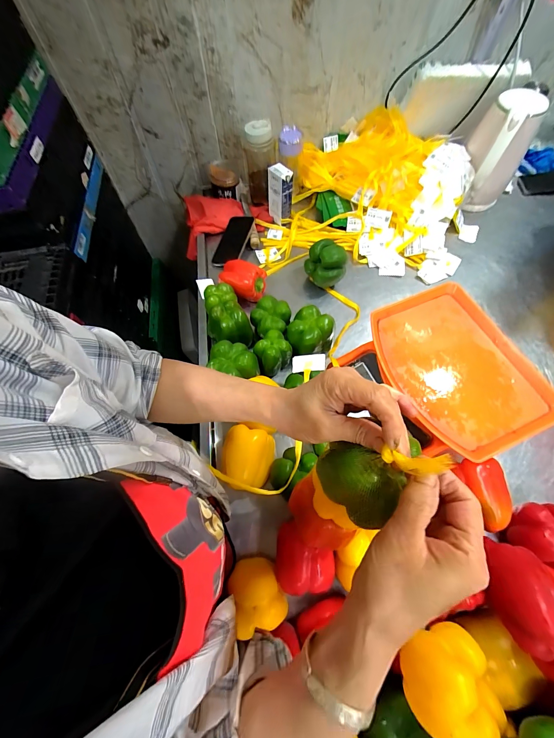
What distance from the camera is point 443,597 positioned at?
174 mm

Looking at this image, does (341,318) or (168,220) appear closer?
(341,318)

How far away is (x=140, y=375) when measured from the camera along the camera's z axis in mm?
328

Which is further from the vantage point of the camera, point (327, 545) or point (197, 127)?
point (197, 127)

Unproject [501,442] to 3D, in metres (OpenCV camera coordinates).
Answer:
(0.334, 0.109, 0.429)

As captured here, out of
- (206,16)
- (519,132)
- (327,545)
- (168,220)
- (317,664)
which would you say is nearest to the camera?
(317,664)

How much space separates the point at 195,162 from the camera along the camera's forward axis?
81.7 cm

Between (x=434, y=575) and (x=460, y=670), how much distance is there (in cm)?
23.1

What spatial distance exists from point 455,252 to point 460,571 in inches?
30.47

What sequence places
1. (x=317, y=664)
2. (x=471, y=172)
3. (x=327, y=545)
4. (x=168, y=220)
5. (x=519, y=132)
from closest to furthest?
(x=317, y=664), (x=327, y=545), (x=519, y=132), (x=471, y=172), (x=168, y=220)

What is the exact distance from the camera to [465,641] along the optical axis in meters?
0.33

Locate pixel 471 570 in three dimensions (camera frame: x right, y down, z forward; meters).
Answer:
(0.119, 0.123, 0.176)

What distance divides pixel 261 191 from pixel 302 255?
0.25 m

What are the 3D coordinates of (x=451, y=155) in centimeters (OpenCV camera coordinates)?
(42.3, -51.8, 69.6)

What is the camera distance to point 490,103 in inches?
27.85

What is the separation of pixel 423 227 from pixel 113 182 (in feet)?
2.77

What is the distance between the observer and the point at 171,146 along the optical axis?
78.0 centimetres

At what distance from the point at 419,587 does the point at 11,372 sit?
11.65 inches

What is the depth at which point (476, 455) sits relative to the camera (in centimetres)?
41.9

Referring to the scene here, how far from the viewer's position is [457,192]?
701 millimetres

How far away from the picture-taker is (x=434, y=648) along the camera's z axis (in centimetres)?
32.0

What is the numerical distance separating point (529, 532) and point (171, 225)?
116.6cm

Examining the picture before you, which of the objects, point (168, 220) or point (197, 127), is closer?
point (197, 127)
